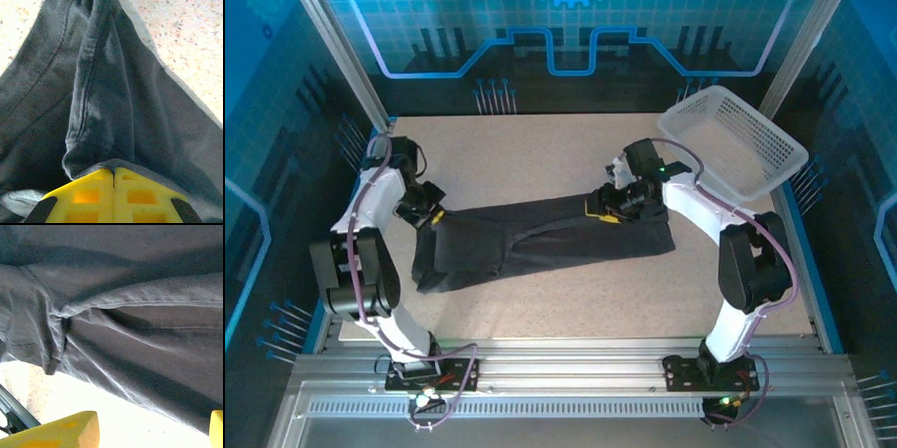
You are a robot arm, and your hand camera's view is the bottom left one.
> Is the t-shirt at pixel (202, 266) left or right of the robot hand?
Right
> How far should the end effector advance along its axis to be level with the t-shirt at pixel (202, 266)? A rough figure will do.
12 cm
